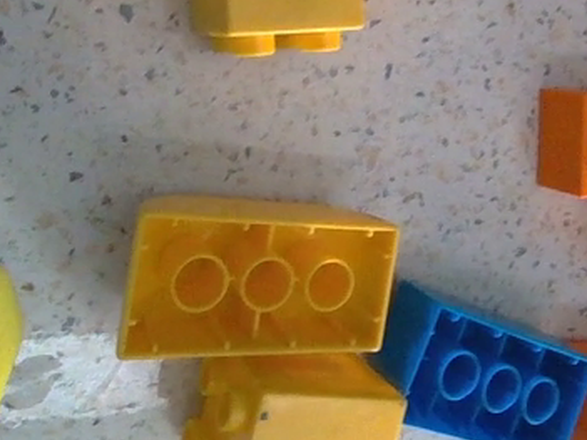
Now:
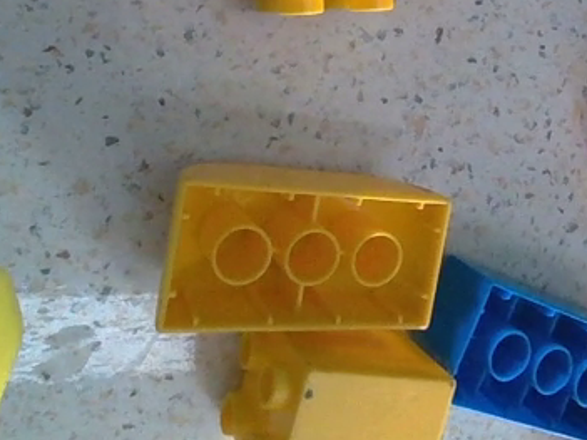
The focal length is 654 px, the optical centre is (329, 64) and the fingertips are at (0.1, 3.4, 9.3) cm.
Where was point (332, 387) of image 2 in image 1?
[286, 408]
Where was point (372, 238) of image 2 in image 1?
[324, 265]
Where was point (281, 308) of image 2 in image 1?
[238, 334]
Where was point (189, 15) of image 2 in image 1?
[150, 56]
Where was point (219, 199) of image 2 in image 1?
[178, 230]
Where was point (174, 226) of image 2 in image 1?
[134, 256]
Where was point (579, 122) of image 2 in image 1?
[524, 151]
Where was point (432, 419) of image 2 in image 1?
[384, 438]
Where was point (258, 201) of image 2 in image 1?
[215, 231]
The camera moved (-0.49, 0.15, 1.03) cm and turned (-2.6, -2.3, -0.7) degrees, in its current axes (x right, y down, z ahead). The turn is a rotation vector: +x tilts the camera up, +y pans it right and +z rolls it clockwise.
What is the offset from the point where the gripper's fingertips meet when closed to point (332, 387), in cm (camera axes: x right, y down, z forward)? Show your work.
In image 1: (286, 408)
Lens distortion: small
Without the rotation = (286, 408) rotated by (2.6, 2.3, 0.7) degrees = (309, 370)
Parallax in x = 309 − 332 = -23 px
Pixels from centre = 309 − 329 = -20 px
Depth = (focal length × move right − pixels from centre × move ahead) / parallax = (654 × (-0.49) − (-20) × 1.03) / (-23) = (-320.46 − (-20.6)) / (-23) = -299.86 / (-23) = 13.0 cm
Right of the camera = (x − centre x) × depth / focal length = (332 − 329) × 13.0 / 654 = 0.1 cm
Down from the camera = (y − centre y) × depth / focal length = (387 − 64) × 13.0 / 654 = 6.4 cm
Offset = (right, down, depth) − fingertips = (0.1, 6.4, 13.0) − (0.1, 3.4, 9.3) = (0.0, 3.0, 3.7) cm
Between the fingers? no
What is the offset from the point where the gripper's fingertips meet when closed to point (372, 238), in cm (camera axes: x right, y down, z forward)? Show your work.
In image 1: (324, 265)
Lens distortion: small
Without the rotation = (324, 265) rotated by (2.6, 2.3, 0.7) degrees = (348, 233)
Parallax in x = 348 − 372 = -24 px
Pixels from centre = 348 − 329 = 19 px
Depth = (focal length × move right − pixels from centre × move ahead) / parallax = (654 × (-0.49) − 19 × 1.03) / (-24) = (-320.46 − 19.57) / (-24) = -340.03 / (-24) = 14.2 cm
Right of the camera = (x − centre x) × depth / focal length = (372 − 329) × 14.2 / 654 = 0.9 cm
Down from the camera = (y − centre y) × depth / focal length = (238 − 64) × 14.2 / 654 = 3.8 cm
Offset = (right, down, depth) − fingertips = (0.9, 3.8, 14.2) − (0.1, 3.4, 9.3) = (0.8, 0.4, 4.9) cm
Between the fingers? no
